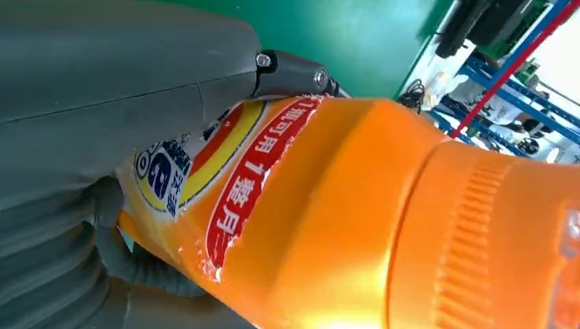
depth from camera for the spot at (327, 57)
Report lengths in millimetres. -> It's roughly 460 millimetres from the lens.
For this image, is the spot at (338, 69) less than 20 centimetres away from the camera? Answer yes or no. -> No.
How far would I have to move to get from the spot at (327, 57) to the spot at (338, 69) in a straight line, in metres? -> Looks like 0.06 metres.
